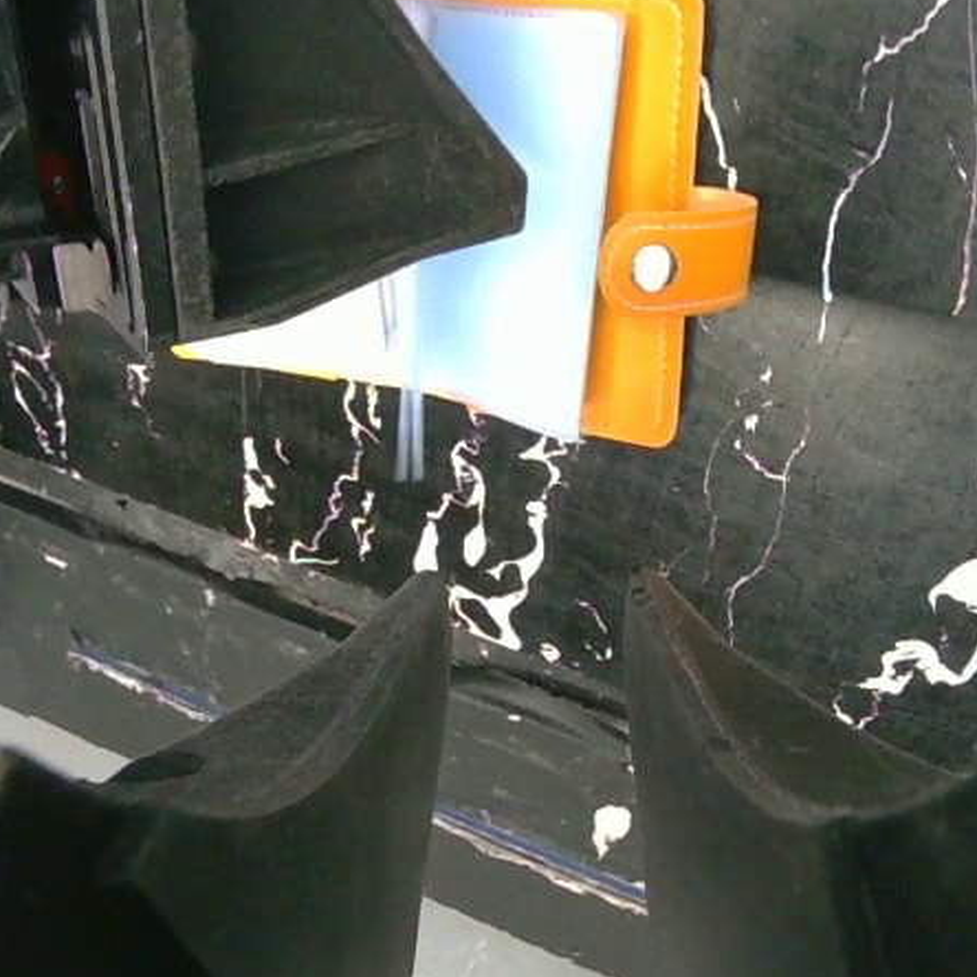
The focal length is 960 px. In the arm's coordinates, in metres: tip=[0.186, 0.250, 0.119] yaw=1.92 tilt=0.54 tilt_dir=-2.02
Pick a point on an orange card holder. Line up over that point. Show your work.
Orange card holder: at (683, 225)
Where the gripper would land: (697, 353)
Gap right in the picture ≈ 0.003 m
Gap up in the picture ≈ 0.039 m
Picture right, in the arm's axes = (cos(yaw), sin(yaw)) = (cos(1.92), sin(1.92)) = (-0.342, 0.940)
Picture up, in the arm's axes = (-sin(yaw), cos(yaw)) = (-0.940, -0.342)
Move = gap right × picture right + gap up × picture up = 0.003 × (-0.342, 0.940) + 0.039 × (-0.940, -0.342) = (-0.038, -0.011) m
Goal = tip + move = (0.186, 0.250) + (-0.038, -0.011) = (0.148, 0.239) m
Distance to move = √((-0.038)² + (-0.011)²) = 0.040 m
Lined up before the move (within 0.02 m)? 0.040 ≥ 0.02, so no
